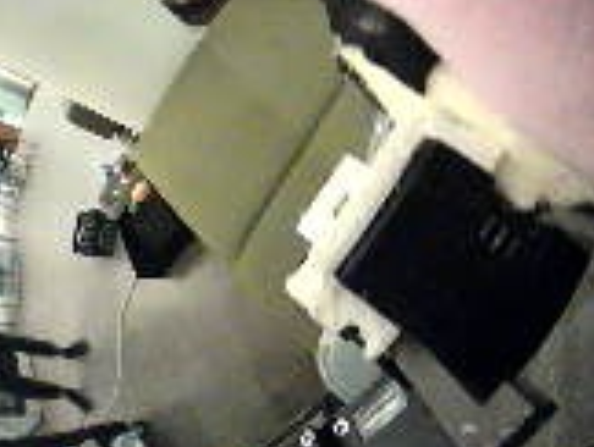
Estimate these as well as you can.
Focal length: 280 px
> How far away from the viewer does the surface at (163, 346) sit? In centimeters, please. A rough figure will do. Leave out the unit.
119
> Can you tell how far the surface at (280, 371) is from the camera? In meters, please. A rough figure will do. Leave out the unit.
0.93
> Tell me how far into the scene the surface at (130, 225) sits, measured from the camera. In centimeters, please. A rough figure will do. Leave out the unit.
136
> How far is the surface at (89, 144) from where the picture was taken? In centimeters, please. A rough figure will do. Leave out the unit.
216
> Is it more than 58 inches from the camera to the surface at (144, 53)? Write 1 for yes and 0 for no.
0
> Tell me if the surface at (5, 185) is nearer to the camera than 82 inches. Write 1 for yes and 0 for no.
0
